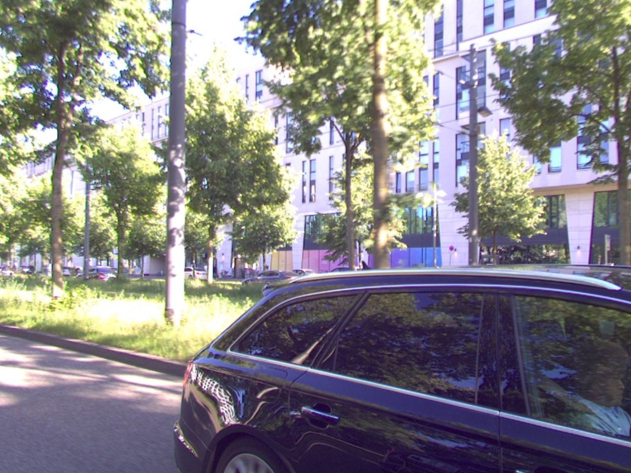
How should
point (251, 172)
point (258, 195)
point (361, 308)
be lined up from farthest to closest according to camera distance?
point (251, 172)
point (258, 195)
point (361, 308)

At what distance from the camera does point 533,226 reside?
29.8 meters

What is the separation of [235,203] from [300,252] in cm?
3221

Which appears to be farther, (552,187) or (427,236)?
(427,236)

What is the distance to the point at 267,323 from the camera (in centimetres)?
969

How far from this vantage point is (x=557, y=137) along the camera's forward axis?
17029 mm

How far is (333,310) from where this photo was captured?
55.1 ft

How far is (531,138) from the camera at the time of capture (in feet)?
57.1

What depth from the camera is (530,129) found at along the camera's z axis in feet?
60.3

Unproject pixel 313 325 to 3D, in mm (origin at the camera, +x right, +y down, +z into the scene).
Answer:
(-33, 1983, 12662)

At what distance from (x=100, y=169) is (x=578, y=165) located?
105ft

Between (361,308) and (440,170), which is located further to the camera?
(440,170)

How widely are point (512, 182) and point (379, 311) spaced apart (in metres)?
15.6

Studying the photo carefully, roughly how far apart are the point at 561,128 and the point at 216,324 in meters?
13.0

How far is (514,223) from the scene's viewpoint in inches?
1160

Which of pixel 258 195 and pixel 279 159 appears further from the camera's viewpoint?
pixel 279 159

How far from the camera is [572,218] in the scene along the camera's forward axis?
1563 inches

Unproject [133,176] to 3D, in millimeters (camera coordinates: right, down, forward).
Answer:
(-11222, -3631, 35102)

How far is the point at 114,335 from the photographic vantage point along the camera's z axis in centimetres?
947

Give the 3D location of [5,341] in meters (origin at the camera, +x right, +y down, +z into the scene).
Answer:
(-5.99, 1.98, 11.06)

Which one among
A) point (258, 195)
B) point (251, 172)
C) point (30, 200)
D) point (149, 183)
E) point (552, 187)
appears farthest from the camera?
point (30, 200)

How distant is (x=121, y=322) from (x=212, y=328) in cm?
241

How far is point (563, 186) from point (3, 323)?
3649 cm
